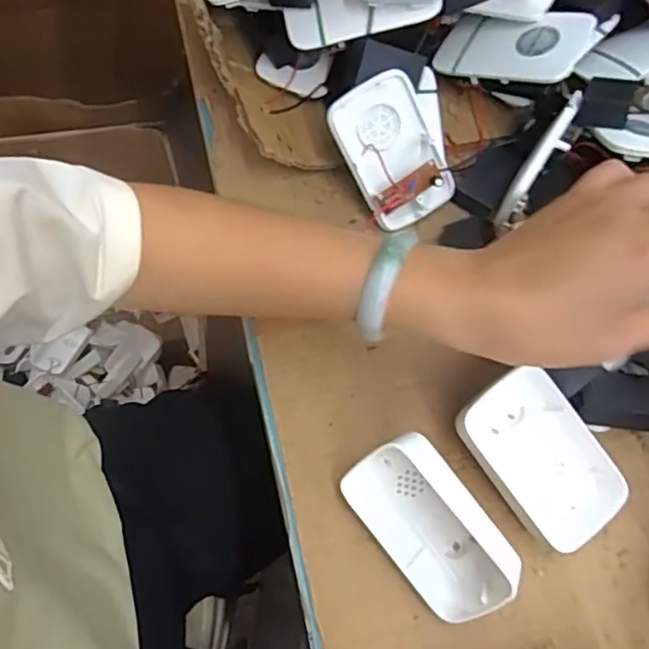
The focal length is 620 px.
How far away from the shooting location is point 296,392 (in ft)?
1.293

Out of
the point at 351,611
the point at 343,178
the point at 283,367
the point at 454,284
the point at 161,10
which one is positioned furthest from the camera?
the point at 161,10

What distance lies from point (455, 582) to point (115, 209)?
0.272 meters

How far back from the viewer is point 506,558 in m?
0.325

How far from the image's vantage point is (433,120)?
44.9 centimetres

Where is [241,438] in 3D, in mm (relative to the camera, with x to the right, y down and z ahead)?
(-81, 110, 597)

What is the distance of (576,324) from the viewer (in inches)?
11.16

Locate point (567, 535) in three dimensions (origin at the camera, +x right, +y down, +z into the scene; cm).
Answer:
(13.1, 11.4, 35.4)

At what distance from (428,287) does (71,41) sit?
1150 mm

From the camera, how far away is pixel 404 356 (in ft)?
1.321

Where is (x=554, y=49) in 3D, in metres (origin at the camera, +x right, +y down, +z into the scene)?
(0.146, -0.176, 0.407)

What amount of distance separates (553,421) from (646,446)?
7.0 cm

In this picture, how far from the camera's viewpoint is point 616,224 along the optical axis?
0.927 ft

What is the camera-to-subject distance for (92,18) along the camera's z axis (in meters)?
1.116

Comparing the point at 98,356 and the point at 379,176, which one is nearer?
the point at 379,176

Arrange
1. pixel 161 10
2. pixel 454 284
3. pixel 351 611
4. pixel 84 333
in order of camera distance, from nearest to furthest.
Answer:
pixel 454 284 → pixel 351 611 → pixel 84 333 → pixel 161 10

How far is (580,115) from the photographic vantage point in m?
0.406

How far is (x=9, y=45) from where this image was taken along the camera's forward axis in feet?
3.781

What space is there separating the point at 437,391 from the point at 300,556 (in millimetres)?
130

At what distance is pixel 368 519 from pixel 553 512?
0.335 feet

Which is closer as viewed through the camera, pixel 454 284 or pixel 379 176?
pixel 454 284

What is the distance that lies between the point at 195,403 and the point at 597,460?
0.359 m
